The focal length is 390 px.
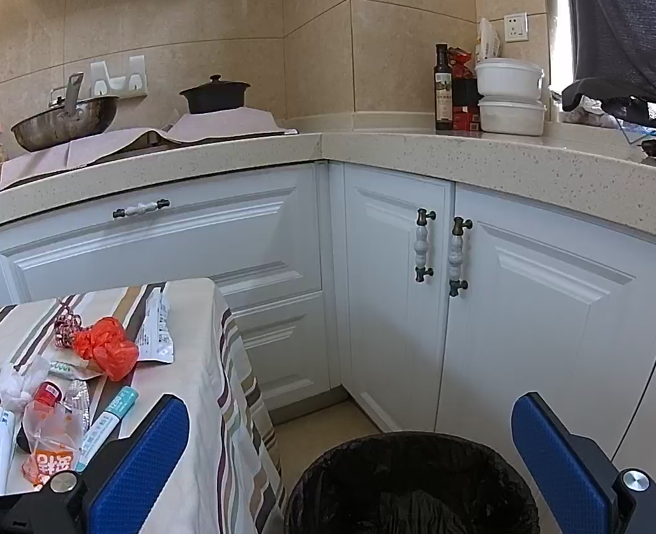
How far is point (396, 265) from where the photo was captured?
71.6cm

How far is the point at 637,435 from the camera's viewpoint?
0.313 meters

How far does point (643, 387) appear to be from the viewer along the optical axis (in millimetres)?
307

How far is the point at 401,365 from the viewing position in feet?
2.524

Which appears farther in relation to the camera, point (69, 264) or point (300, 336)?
point (300, 336)

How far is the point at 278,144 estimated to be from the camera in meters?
0.795

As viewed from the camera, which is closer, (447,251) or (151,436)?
(151,436)

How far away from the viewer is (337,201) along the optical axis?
877mm

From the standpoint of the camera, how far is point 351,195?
32.10 inches

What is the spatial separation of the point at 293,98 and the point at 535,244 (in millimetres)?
1056

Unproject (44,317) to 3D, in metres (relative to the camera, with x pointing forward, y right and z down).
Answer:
(0.451, -0.406, 0.065)

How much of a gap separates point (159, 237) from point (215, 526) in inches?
25.37

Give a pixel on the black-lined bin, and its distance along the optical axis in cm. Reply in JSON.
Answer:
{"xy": [408, 527], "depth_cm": 43.3}

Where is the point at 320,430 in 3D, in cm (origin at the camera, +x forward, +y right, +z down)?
(104.2, -2.6, 45.7)

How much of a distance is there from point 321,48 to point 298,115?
10.97 inches

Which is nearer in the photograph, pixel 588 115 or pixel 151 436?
pixel 151 436

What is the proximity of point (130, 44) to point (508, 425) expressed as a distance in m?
1.439

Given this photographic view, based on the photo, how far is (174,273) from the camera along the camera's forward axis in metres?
0.798
